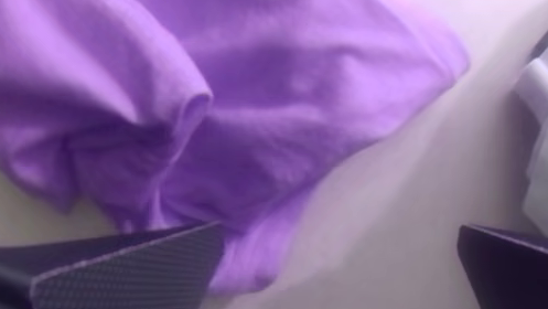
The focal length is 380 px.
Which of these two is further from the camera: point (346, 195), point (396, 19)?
point (346, 195)
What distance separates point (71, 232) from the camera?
around 0.203 metres
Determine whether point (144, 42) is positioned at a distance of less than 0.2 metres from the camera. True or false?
true
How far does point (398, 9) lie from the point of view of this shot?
around 0.131 metres
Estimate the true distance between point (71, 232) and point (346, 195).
around 0.163 metres
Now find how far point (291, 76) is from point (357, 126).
around 0.029 metres
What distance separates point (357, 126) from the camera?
around 0.128 metres
